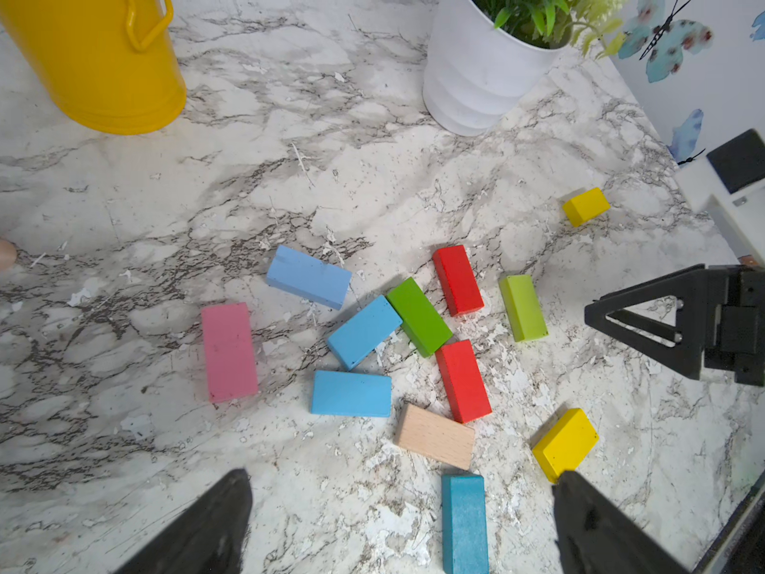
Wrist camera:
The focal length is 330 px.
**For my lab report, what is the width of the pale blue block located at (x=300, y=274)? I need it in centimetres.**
3.0

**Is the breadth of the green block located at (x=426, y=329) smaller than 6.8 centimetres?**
yes

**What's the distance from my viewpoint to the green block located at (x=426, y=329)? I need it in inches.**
10.8

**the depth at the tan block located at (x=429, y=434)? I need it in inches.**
9.8

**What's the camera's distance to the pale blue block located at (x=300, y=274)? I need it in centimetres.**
25.3

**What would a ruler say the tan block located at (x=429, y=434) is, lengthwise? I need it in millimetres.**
61

